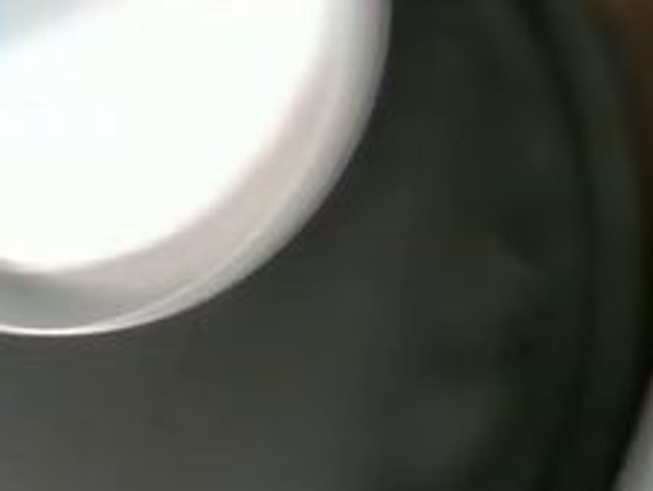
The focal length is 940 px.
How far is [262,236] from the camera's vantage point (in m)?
0.28

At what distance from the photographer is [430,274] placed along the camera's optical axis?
0.29 metres

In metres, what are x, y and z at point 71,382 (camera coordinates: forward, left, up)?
(0.291, 0.081, -0.043)

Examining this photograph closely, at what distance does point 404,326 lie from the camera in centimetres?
28.9

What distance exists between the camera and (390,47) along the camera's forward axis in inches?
11.33

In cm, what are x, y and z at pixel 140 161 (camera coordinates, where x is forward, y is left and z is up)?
(28.7, 5.7, 2.6)

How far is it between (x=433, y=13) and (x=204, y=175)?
0.08 metres

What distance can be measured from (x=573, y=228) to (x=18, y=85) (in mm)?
170

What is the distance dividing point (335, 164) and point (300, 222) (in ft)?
0.07

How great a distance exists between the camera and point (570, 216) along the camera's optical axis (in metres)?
0.29

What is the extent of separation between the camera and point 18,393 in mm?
291

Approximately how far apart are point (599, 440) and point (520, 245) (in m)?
0.06

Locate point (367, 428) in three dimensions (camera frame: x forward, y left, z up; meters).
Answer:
(0.290, -0.011, -0.055)

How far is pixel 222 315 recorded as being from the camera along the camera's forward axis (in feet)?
0.95

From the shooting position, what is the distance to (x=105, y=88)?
0.940 ft

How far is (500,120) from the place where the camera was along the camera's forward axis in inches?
11.33

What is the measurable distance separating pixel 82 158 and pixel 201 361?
0.07m

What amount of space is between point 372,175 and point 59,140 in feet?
0.32
